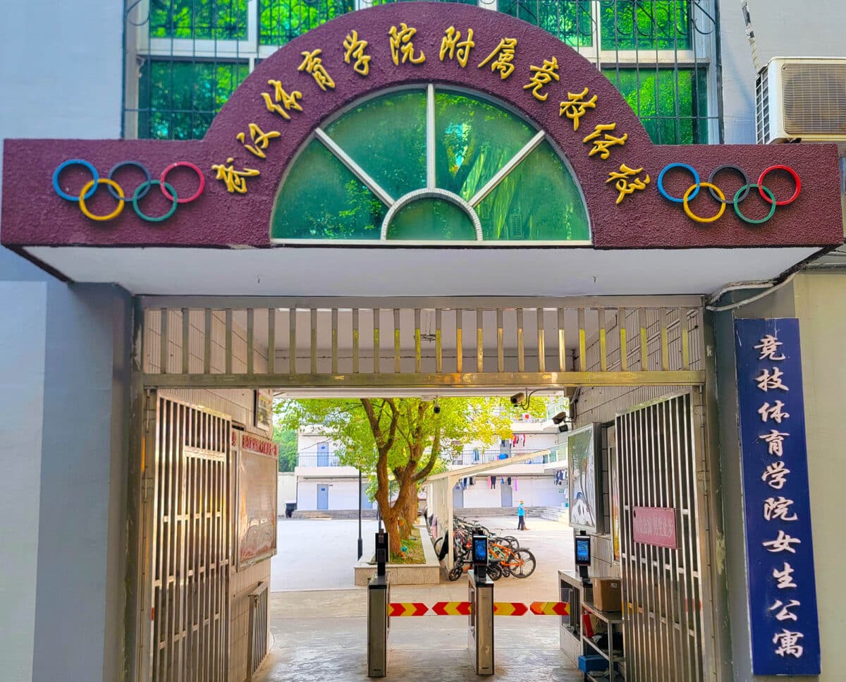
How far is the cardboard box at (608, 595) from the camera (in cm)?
840.6
